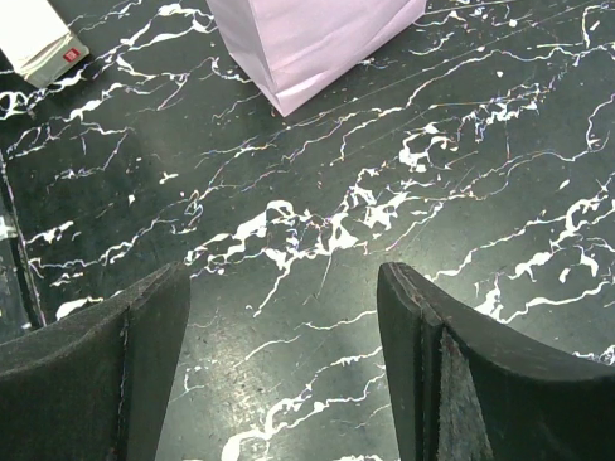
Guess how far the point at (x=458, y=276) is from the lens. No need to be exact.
The camera is 36 centimetres from the point at (x=458, y=276).
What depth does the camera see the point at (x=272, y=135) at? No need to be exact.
The camera is 40 centimetres from the point at (x=272, y=135).
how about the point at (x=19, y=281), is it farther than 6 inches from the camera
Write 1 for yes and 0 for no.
1
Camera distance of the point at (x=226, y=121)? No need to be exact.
Around 41 centimetres.
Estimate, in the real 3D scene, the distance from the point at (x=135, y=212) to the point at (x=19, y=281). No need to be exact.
Approximately 11 centimetres.
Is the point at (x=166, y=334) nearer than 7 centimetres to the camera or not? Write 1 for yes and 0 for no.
0
